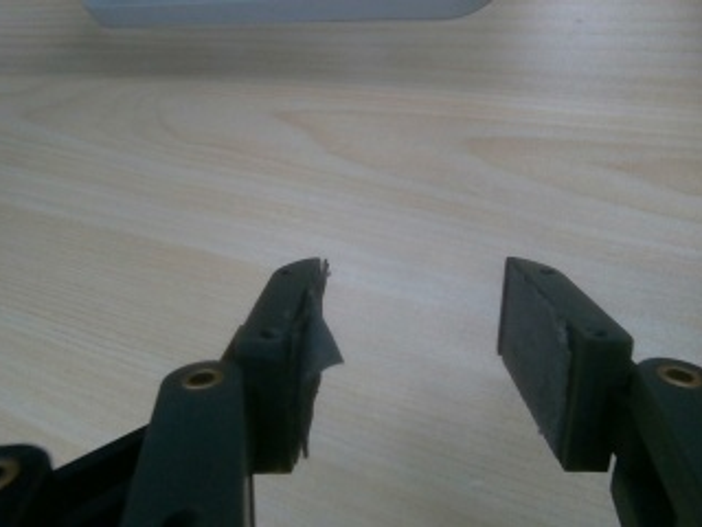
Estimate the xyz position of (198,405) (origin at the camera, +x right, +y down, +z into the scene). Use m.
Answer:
(-0.020, 0.018, 0.062)

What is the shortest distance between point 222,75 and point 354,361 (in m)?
0.16

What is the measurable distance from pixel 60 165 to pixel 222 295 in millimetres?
126

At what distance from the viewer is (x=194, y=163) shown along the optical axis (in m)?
0.21

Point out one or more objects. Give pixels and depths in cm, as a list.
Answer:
- table (126,165): 22.4 cm

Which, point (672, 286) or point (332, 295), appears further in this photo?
point (332, 295)

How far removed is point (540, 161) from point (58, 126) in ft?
0.78

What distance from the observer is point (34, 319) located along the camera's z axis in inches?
7.85

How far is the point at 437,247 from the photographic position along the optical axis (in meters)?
0.16

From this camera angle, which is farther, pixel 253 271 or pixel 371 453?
pixel 253 271

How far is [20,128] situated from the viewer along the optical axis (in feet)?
0.85

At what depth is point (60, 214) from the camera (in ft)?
0.73

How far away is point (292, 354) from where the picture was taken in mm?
73

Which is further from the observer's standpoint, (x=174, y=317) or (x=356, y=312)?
(x=174, y=317)

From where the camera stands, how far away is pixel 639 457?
6.5cm

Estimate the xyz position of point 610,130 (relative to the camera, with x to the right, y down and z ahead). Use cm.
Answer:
(9.0, -4.6, 16.1)

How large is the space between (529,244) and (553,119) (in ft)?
0.17

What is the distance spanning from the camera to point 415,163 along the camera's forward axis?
179 mm
